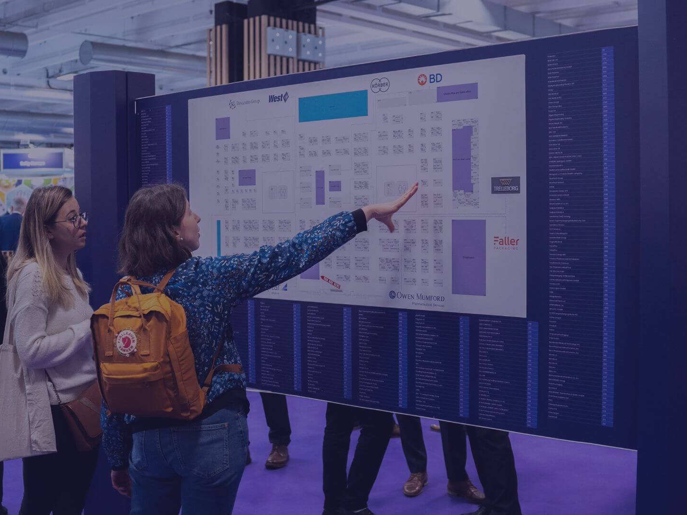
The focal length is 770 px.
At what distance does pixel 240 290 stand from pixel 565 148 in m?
0.99

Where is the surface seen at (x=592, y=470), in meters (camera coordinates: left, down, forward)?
(-1.42, 1.21, 4.41)

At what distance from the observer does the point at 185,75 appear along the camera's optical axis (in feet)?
44.0

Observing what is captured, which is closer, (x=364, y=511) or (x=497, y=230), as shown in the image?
(x=497, y=230)

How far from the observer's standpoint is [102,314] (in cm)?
191

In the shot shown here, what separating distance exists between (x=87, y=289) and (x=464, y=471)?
229cm

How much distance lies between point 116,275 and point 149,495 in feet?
4.69

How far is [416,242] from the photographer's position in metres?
2.48

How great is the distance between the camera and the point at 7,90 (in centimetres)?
1399

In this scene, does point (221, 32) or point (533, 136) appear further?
point (221, 32)

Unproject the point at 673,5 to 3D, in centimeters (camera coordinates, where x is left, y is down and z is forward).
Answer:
(-81, -61, 190)

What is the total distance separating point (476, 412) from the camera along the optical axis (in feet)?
7.86

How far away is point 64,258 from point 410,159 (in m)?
1.20

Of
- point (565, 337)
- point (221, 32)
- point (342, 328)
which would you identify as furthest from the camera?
point (221, 32)

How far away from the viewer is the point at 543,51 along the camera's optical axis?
2.20 metres

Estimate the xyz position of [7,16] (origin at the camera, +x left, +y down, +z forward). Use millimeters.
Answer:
(4473, -3203, 10216)

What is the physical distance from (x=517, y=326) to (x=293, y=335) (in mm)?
892

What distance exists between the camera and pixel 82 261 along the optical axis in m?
3.30

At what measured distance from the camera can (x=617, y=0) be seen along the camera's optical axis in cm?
883

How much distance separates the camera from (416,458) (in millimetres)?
4185

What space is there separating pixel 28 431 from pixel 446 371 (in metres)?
1.34

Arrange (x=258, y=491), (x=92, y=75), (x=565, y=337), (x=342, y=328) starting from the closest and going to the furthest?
(x=565, y=337) → (x=342, y=328) → (x=92, y=75) → (x=258, y=491)

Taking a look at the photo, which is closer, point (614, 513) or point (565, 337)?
point (565, 337)
